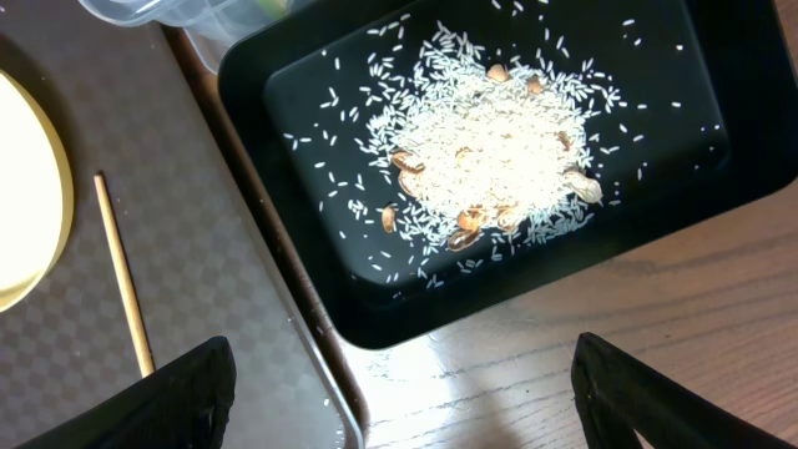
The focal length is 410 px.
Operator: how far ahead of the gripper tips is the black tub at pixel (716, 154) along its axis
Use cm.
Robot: The fingertips would come level with the black tub after a forward move of 17.0 centimeters.
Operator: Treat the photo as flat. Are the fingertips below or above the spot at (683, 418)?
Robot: In the photo, the fingertips are above the spot at (683, 418).
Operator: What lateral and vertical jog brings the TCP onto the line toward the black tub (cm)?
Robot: To center the black tub on the tool axis, the gripper moves 19.5 centimeters to the right and 0.8 centimeters up.
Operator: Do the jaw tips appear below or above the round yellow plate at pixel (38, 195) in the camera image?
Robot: The jaw tips appear below the round yellow plate at pixel (38, 195) in the camera image.
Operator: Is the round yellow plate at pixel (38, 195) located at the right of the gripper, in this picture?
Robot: no
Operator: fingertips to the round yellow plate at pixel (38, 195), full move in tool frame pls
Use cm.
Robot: Using the gripper's own axes, the move from the fingertips to the round yellow plate at pixel (38, 195) is 24.2 centimeters to the left, 2.4 centimeters down and 17.9 centimeters forward.
